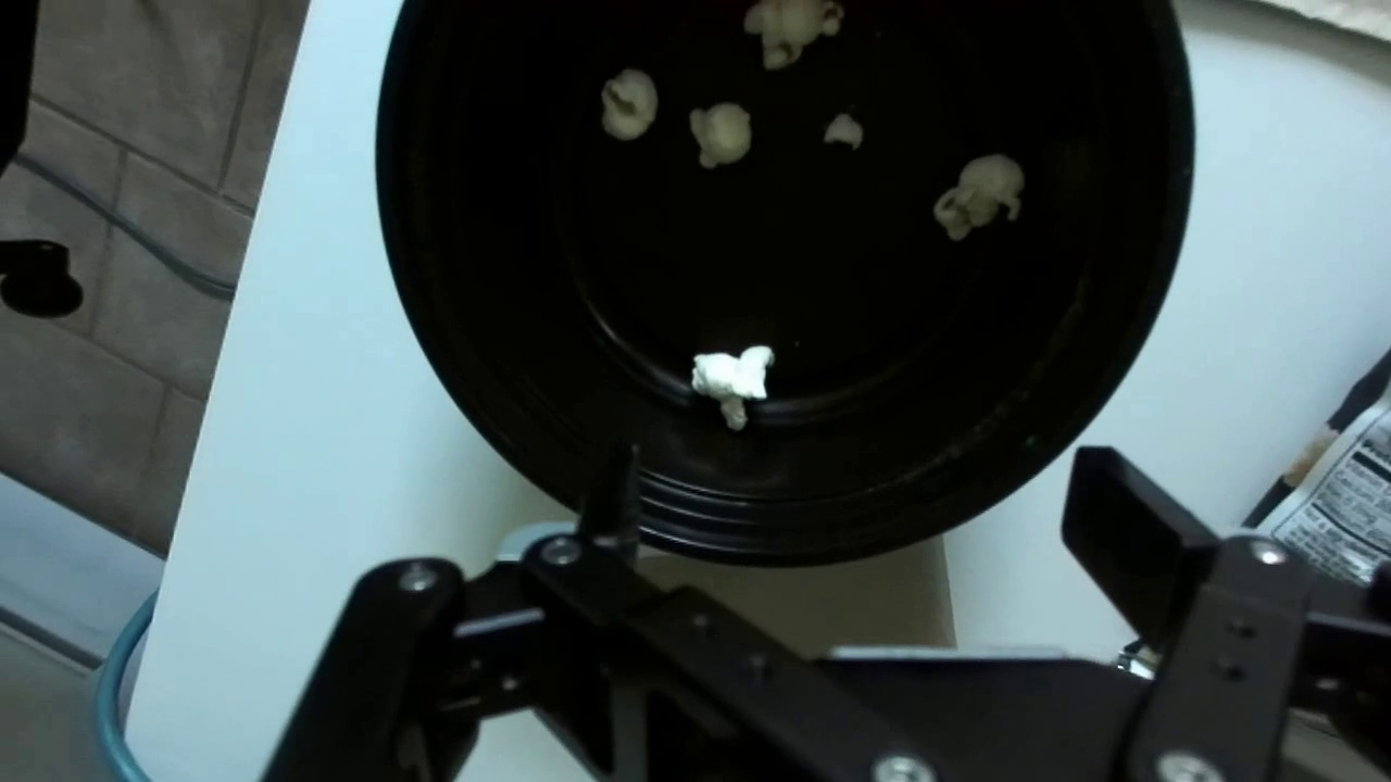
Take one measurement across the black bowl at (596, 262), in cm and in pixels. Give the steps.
Physical size ≈ 17.9 cm
Edge pixels: (397, 282), (1167, 282)
Size in the image = 1167 - 397 = 770 px
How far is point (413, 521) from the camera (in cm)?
29.1
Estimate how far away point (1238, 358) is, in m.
0.226
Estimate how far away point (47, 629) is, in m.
1.134
